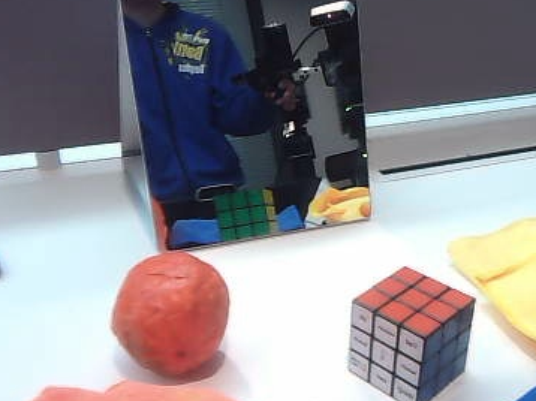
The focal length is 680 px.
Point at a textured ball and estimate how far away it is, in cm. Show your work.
Position in the image: (169, 314)
Opposite edges: (144, 367), (198, 258)
Apparent size = √((198 - 144)² + (367 - 258)²) = 122 px
True size ≈ 7.3 cm
Distance = focal length · true size / apparent size = 680 · 7.3 / 122 = 40.7 cm
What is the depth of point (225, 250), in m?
0.574
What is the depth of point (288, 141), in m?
0.591
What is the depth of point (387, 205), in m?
0.664
